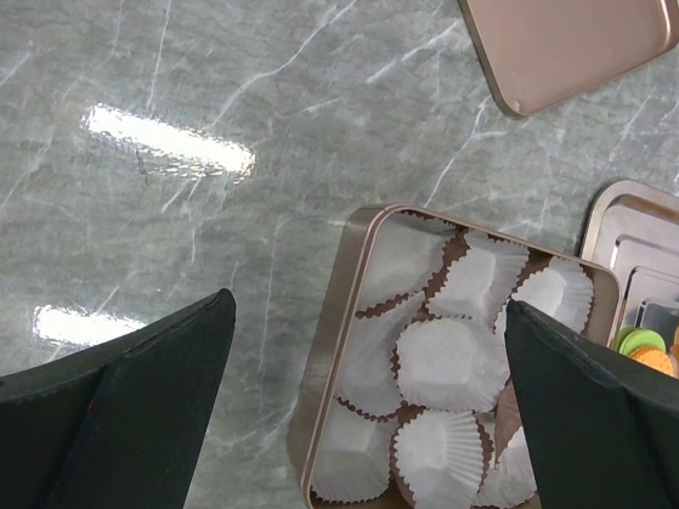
In a 1x2 grid whose cells are indexed by decreasing x, which cell contains the round orange cookie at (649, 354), column 0 or column 1?

column 0

If you had to nudge the round orange cookie out of the gripper's reach, which direction, left or right, in the camera frame would you nudge it?

right

